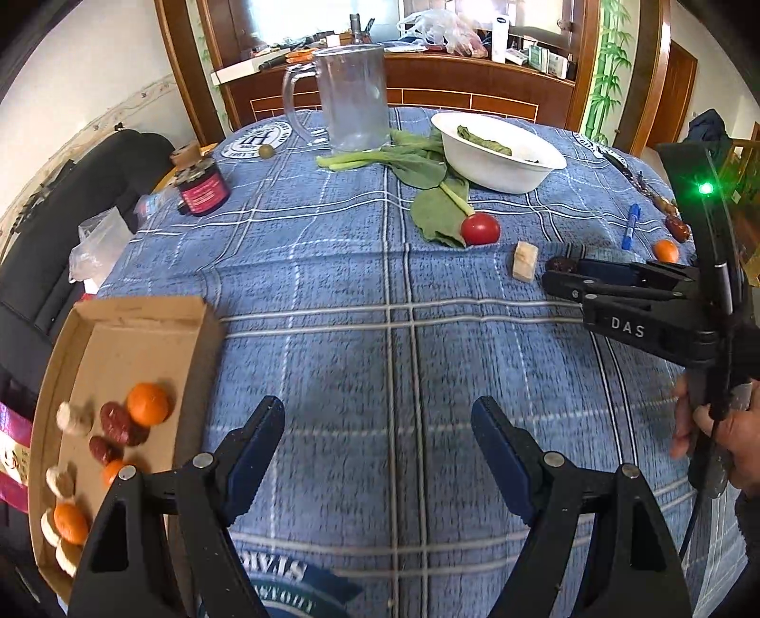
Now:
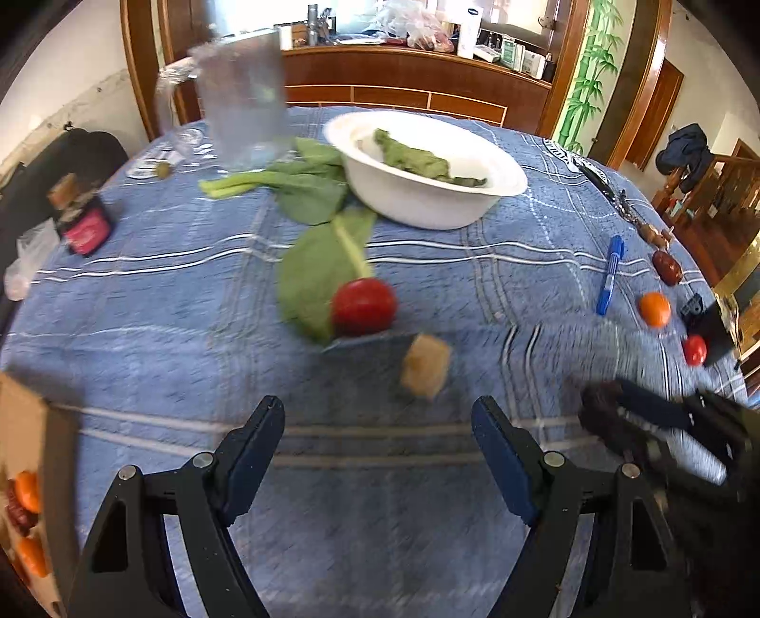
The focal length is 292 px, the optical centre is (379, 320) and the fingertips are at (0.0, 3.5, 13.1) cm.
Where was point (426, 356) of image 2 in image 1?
[526, 252]
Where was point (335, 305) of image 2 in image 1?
[462, 228]
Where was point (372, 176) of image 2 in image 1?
[468, 153]
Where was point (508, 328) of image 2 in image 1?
[567, 245]
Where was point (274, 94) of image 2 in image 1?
[380, 92]
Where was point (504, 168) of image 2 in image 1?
[549, 154]
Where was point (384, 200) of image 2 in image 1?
[476, 171]
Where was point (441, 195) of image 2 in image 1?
[514, 168]
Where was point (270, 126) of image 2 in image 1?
[374, 118]
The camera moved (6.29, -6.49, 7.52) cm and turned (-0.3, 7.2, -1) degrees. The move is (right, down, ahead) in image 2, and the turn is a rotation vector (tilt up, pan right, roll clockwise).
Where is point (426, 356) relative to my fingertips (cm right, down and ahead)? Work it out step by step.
In image 1: (526, 252)
Lens distortion: too large to triangulate
Depth by eye ≈ 12.5 cm
Right of the camera = (x - centre x) · depth / focal length = (426 - 379) · 12.5 / 292 = 2.0 cm
Down from the camera = (y - centre y) · depth / focal length = (356 - 320) · 12.5 / 292 = 1.5 cm
From the fingertips = (right, down, depth) - fingertips = (2.0, 1.5, 12.5) - (0.0, 3.5, 13.1) = (2.0, -2.0, -0.6) cm
Would closing now pinch that exact spot? no
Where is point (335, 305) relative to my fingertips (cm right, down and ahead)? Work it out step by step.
In image 1: (462, 228)
Lens distortion: too large to triangulate
Depth by eye ≈ 14.3 cm
Right of the camera = (x - centre x) · depth / focal length = (335 - 379) · 14.3 / 292 = -2.2 cm
Down from the camera = (y - centre y) · depth / focal length = (305 - 320) · 14.3 / 292 = -0.7 cm
From the fingertips = (right, down, depth) - fingertips = (-2.2, -0.7, 14.3) - (0.0, 3.5, 13.1) = (-2.2, -4.2, 1.2) cm
Would closing now pinch that exact spot? no
